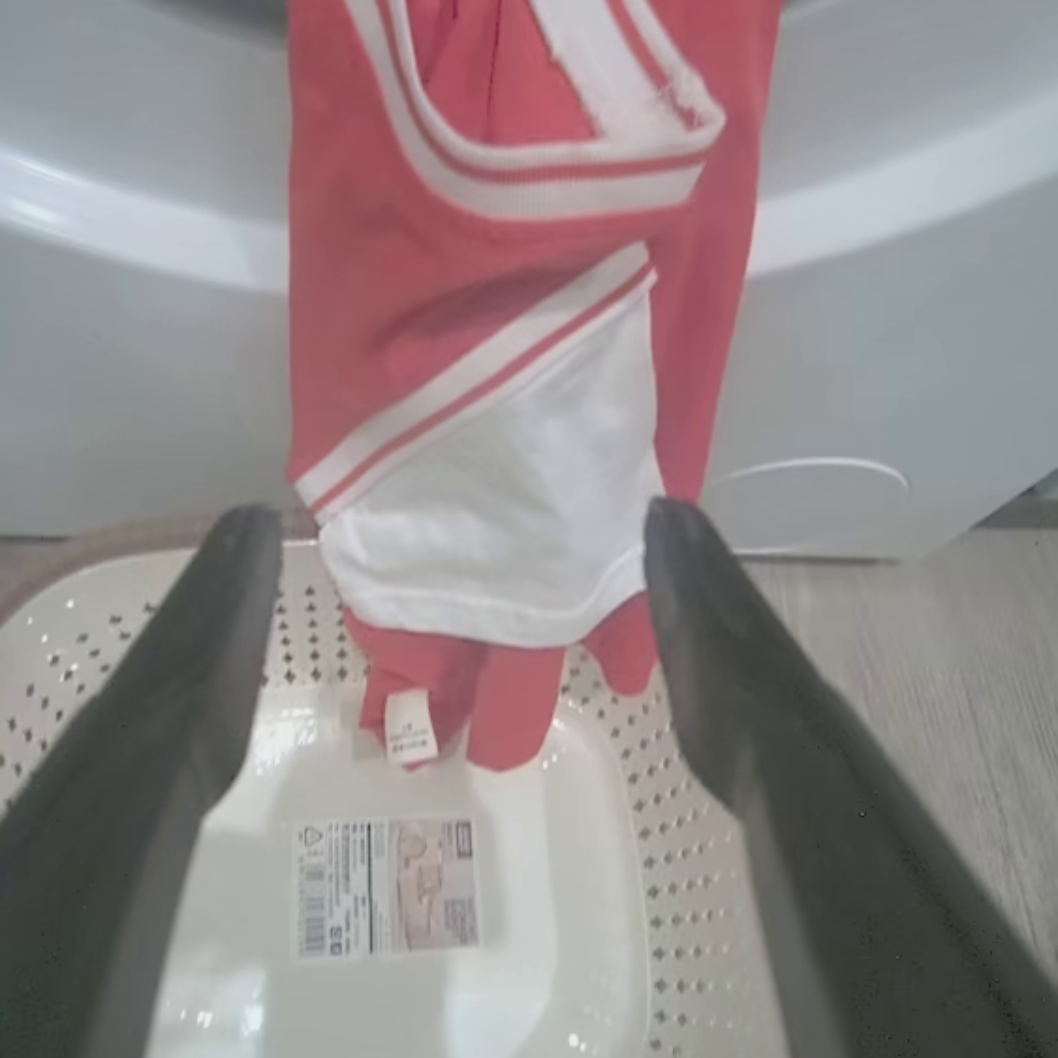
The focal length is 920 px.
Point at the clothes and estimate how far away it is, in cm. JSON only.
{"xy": [493, 237], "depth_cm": 20.9}
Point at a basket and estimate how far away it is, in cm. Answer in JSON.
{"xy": [2, 707], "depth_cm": 34.9}
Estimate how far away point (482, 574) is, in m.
0.318
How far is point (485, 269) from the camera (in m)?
0.217
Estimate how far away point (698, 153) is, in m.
0.202
